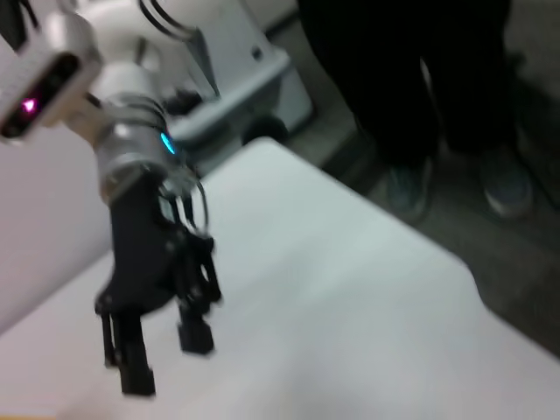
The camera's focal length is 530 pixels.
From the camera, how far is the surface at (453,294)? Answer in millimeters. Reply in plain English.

The surface at (453,294) sits 447 millimeters from the camera.

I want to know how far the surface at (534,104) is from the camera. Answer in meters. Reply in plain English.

The surface at (534,104) appears at a camera distance of 1.583 meters.

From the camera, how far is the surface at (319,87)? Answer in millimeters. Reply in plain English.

Relative to the camera, the surface at (319,87) sits at a depth of 2244 millimeters.

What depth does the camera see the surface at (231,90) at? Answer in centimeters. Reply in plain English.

The camera sees the surface at (231,90) at a depth of 189.0 centimeters.

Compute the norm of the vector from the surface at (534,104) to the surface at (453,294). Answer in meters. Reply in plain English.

The Euclidean distance from the surface at (534,104) to the surface at (453,294) measures 1.348 meters.

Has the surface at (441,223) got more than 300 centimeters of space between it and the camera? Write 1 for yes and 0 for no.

0

